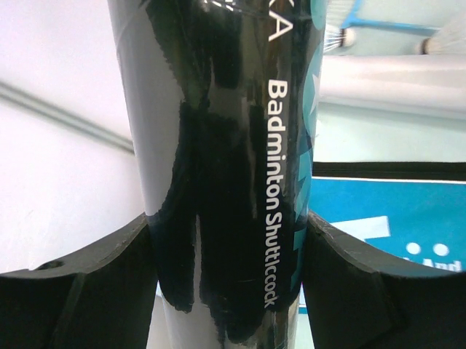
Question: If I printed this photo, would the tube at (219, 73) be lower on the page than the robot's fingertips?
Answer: no

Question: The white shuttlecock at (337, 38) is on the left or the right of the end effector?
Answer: right

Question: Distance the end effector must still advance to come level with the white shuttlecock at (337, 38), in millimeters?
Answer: ~358 mm

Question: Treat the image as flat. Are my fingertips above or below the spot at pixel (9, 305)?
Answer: above

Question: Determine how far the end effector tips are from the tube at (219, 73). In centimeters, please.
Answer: ~9 cm

